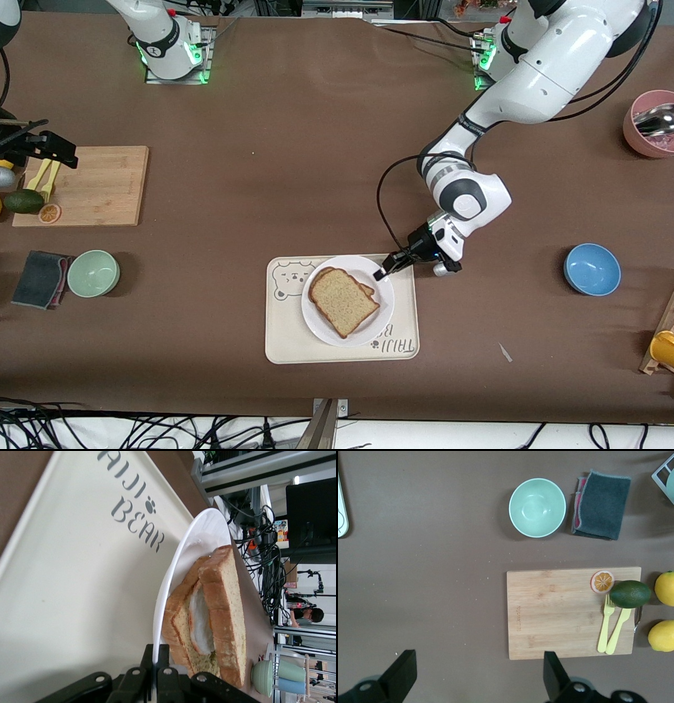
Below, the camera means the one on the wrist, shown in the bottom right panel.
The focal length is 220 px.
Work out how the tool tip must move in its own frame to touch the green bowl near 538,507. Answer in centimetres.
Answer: right 10.9, then up 18.1, then forward 34.7
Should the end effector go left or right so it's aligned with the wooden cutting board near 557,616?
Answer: right
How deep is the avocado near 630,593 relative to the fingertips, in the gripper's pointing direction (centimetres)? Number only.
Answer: 31.2
